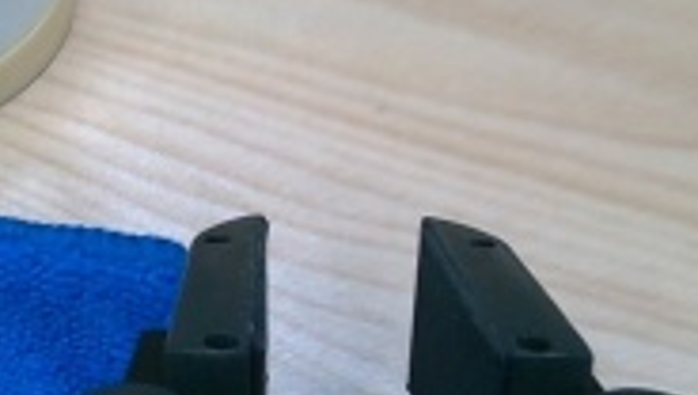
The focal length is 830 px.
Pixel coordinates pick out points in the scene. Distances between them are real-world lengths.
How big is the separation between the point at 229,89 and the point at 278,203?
0.028m

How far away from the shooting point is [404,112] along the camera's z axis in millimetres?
156

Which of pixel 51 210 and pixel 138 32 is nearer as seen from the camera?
pixel 51 210

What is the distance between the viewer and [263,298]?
0.089 meters

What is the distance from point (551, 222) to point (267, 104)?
0.181 ft

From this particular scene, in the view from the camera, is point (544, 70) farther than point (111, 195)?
Yes

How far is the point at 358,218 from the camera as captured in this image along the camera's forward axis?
14.1 centimetres

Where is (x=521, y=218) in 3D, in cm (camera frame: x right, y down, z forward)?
(2.9, 0.4, 14.4)

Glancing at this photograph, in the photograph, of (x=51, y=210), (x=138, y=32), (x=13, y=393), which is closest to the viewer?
(x=13, y=393)

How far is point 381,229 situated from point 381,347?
0.022m

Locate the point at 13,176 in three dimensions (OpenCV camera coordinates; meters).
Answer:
(-0.059, -0.004, 0.140)

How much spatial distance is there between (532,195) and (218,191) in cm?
5.5

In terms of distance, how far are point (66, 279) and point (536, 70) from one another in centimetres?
9.7

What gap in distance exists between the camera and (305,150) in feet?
0.489

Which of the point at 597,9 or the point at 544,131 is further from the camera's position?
the point at 597,9

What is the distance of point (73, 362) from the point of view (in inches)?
4.66

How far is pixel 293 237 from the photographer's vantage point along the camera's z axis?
0.452ft

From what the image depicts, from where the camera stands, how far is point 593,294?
0.136 m

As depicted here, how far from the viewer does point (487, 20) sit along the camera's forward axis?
173 millimetres

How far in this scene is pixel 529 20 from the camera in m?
0.174

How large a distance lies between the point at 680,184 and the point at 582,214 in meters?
0.020

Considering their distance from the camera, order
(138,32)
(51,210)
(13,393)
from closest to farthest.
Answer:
(13,393), (51,210), (138,32)

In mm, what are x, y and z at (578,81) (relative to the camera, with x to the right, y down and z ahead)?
(43, -22, 164)
